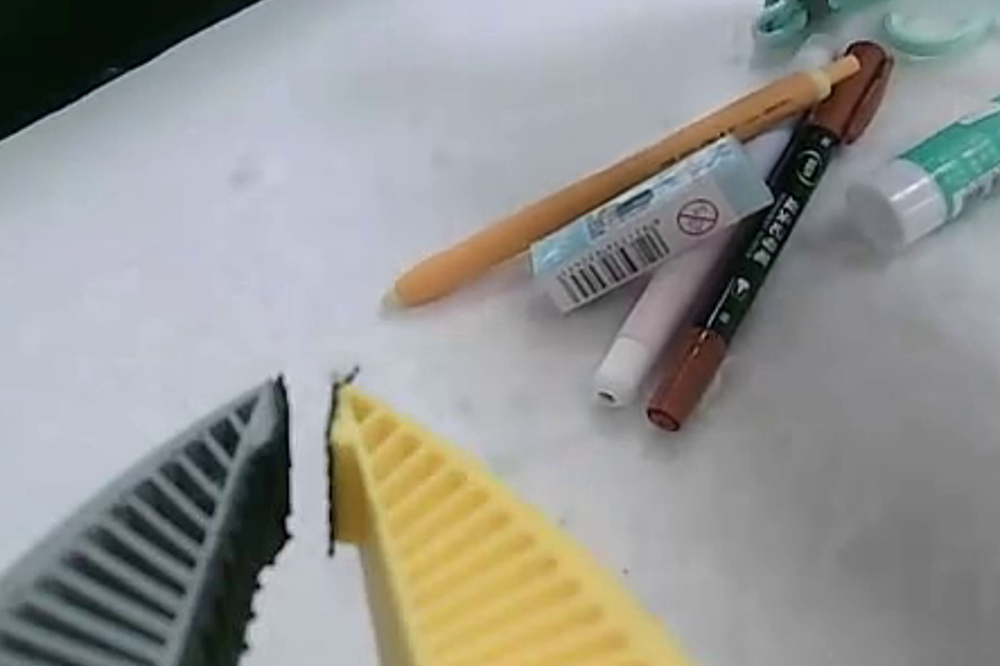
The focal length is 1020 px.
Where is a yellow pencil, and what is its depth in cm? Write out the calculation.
Location: (606, 188)
Opposite edges: (385, 304), (853, 60)
Apparent size = √((853 − 385)² + (304 − 60)²) = 528 px
Actual size ≈ 14.3 cm
Distance from the camera = focal length × actual size / apparent size = 1020 × 14.3 / 528 = 27.6 cm
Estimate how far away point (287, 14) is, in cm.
44.6
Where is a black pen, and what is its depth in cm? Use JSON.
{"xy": [755, 263], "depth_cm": 24.6}
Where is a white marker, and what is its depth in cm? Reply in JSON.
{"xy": [653, 330], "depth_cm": 24.2}
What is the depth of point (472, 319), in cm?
27.9
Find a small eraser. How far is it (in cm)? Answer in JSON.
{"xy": [653, 229], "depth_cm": 25.0}
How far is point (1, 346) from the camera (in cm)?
34.6
